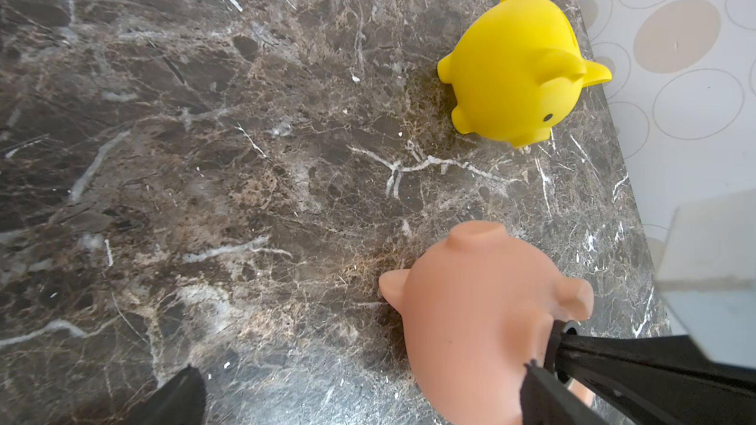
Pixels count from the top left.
### Q: lateral offset of the peach-pink plastic piggy bank @ (480, 297) from the end effector's fingertips. Answer in centimetres. Leave out the unit. Use signs: + is right.
+6.3

### Tell me whether the jaws would still fall short of the peach-pink plastic piggy bank @ (480, 297) once pushed 10 cm along their axis.
Nope.

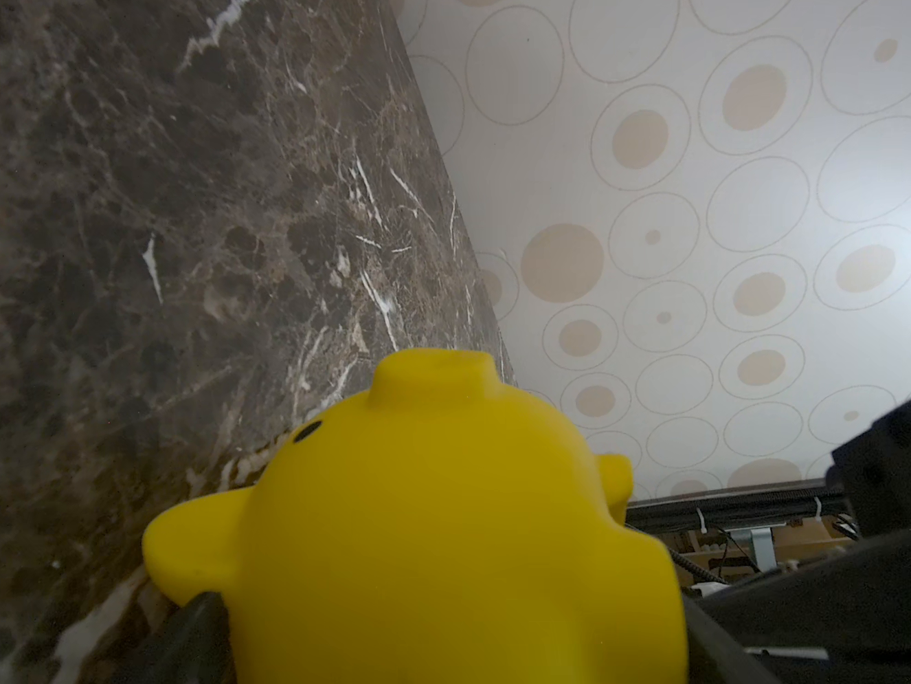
### Q: lateral offset of the yellow plastic piggy bank from the end effector's fingertips. Answer in centimetres. Leave out the unit. Use signs: + is right.
+0.3

